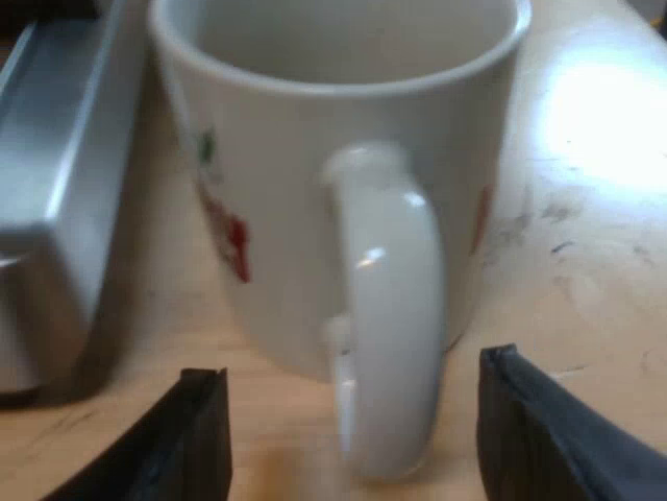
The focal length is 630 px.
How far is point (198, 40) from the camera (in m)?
0.151
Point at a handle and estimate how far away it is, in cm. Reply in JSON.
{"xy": [388, 341], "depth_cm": 10.7}
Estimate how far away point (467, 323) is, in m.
0.195
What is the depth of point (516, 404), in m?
0.094
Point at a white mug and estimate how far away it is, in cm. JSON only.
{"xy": [341, 122], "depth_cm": 11.6}
